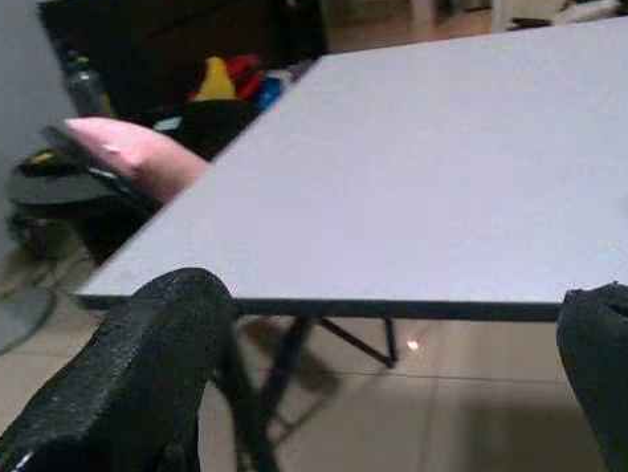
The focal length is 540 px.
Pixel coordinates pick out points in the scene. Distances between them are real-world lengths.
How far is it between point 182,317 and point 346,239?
0.32m

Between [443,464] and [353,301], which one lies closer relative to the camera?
[353,301]

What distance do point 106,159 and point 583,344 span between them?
0.86m

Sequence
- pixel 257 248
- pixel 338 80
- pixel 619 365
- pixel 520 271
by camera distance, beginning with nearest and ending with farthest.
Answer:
pixel 619 365, pixel 520 271, pixel 257 248, pixel 338 80

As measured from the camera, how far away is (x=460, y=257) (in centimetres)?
34.9

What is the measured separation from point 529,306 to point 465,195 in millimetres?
141

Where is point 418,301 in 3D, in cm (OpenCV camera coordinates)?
(6.2, 3.9, 31.8)

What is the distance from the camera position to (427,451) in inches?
37.61

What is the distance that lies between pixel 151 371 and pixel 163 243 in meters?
0.42

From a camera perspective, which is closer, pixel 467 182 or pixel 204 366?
pixel 204 366

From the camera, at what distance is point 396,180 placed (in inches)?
18.29

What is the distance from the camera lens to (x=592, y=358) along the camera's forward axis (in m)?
0.09

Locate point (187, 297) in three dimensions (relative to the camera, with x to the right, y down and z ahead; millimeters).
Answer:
(-21, 10, 92)

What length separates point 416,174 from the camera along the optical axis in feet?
1.53

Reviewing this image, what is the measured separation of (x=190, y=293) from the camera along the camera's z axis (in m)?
0.09

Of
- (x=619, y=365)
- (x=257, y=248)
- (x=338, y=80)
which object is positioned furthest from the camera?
(x=338, y=80)

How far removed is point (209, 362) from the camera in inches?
3.75

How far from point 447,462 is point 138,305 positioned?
0.96 m

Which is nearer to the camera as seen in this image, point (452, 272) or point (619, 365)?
point (619, 365)

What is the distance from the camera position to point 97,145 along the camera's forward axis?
0.88m

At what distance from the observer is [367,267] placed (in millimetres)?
363

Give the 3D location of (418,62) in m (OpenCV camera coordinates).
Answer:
(0.151, -0.249, 0.780)

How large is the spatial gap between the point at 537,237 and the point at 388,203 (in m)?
0.12
